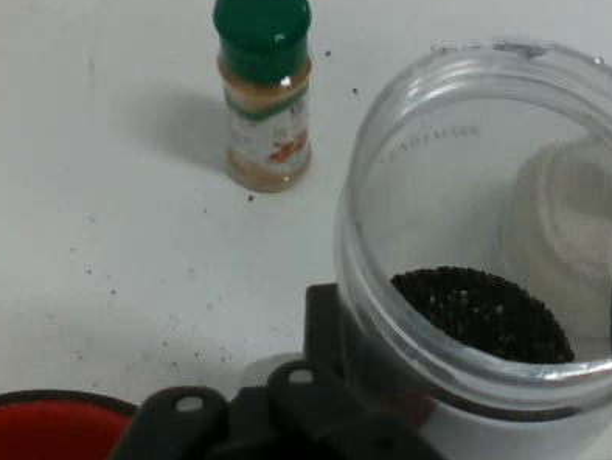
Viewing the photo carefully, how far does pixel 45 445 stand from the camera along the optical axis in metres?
0.321

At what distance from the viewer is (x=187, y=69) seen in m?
0.459

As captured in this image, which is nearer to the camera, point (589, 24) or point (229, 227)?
point (229, 227)

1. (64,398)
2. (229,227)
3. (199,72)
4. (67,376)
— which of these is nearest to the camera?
(64,398)

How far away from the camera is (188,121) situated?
0.444 m

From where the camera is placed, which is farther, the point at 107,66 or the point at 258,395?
the point at 107,66

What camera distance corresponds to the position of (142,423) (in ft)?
0.438

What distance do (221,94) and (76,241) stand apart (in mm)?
100

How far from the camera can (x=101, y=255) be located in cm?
41.0

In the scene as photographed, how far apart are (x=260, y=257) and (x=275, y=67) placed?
9.5cm

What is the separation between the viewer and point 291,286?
404 millimetres

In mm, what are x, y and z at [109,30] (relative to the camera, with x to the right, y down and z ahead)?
(-97, -99, 470)

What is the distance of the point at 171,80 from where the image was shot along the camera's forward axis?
17.94 inches

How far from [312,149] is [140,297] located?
0.345 feet

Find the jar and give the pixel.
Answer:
[519,291]

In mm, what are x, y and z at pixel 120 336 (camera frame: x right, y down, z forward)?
(-77, 44, 393)

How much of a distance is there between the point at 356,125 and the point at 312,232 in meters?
0.062

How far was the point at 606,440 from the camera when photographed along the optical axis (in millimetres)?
373
